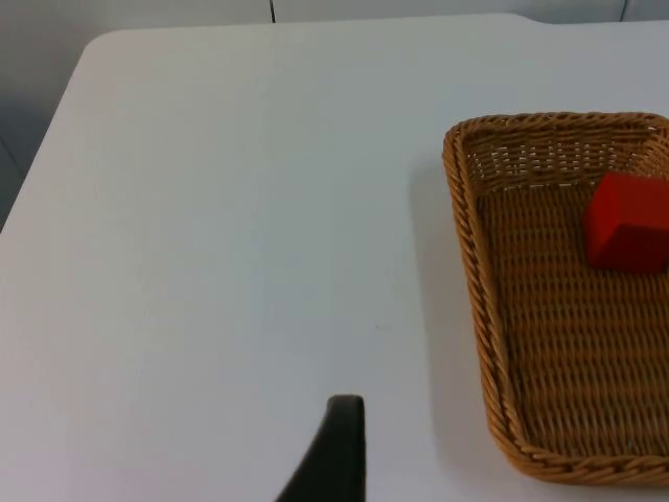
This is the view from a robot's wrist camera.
Query: What's the range from the camera to point (360, 304), in cm? Number only.
Result: 48.7
Query: what depth is point (38, 190) at
Answer in cm. Number only.
Result: 58.7
Query: How far would I have to move to get from point (195, 438) to point (549, 72) in a straight line, in cm? Number only.
Result: 50.3
Query: Is the separation between point (534, 306) and the camera under 30 centimetres? Yes or no?
Result: no
Query: Could you estimate how far point (549, 72) is from the camera, in cm? Number only.
Result: 66.7
Query: Measure point (240, 140) to point (360, 304), straight line. Answer in cm. Number only.
Result: 23.0
Query: Taking 20 centimetres as the threshold, is point (412, 466) beyond it from the camera? Yes or no?
Result: yes
Query: How much distance lies between point (534, 306) and point (38, 190), point to point, in cm? Number only.
Result: 44.3
